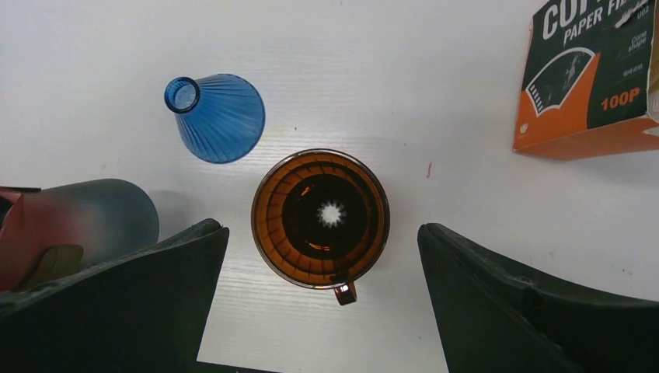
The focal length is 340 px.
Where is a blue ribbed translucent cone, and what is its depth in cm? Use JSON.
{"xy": [216, 102], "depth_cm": 29.5}
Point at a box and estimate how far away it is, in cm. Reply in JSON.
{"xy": [589, 100], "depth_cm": 22.4}
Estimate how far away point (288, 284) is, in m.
0.338
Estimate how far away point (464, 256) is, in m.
0.102
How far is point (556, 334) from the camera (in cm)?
6.2
